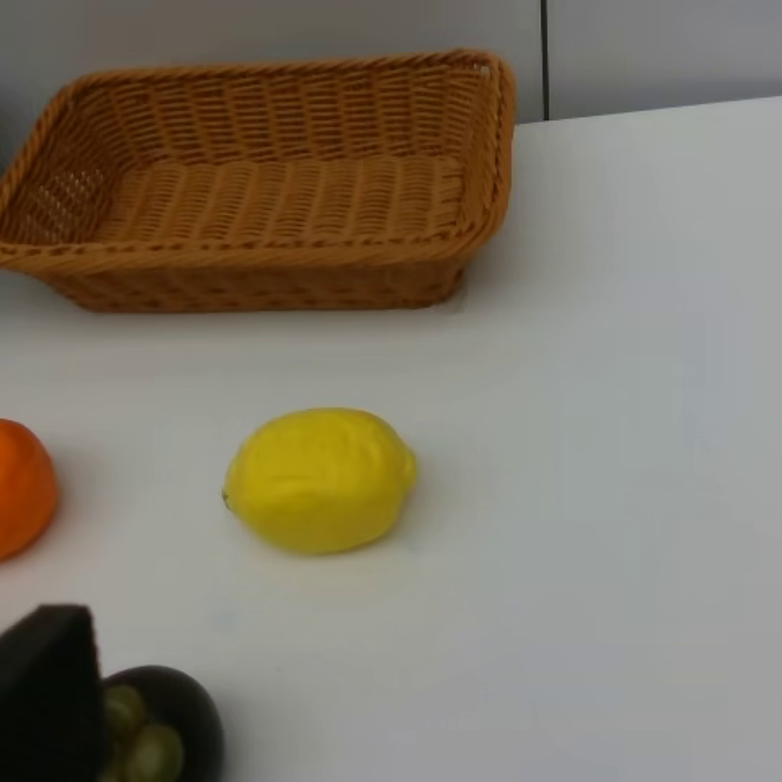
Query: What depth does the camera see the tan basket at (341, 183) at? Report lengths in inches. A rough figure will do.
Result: 25
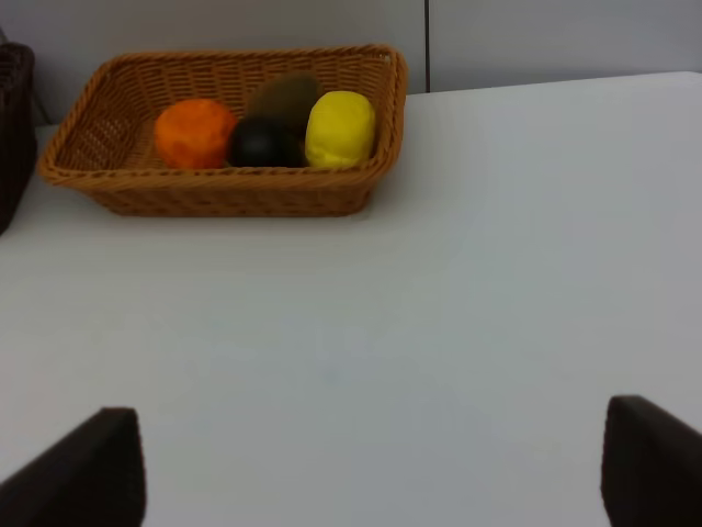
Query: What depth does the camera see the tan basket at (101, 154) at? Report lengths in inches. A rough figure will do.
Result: 24
